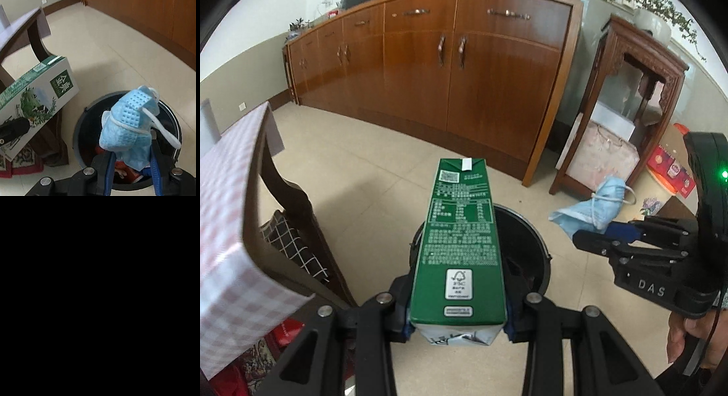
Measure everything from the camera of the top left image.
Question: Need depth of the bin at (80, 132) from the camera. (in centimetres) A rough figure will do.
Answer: 34 centimetres

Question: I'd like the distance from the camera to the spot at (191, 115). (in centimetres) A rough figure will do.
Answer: 51 centimetres

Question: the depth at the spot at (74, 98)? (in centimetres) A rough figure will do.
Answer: 75 centimetres

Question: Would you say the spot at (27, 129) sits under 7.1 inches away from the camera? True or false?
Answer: true

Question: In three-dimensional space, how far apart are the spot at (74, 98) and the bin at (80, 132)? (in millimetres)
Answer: 418 millimetres

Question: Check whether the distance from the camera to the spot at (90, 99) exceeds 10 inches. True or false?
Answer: true

